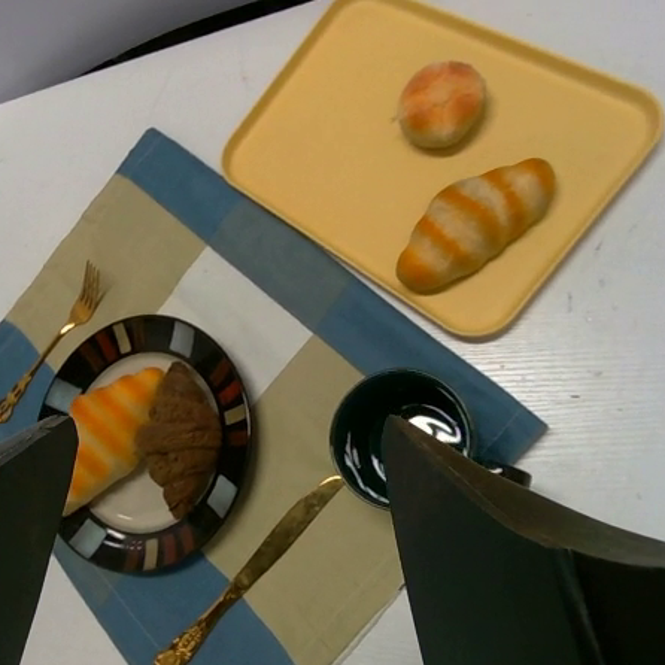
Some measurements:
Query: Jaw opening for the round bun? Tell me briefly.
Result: roughly 6.5 centimeters
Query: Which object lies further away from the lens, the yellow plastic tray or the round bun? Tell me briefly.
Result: The yellow plastic tray.
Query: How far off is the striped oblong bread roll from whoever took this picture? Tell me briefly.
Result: Its depth is about 41.6 centimeters.
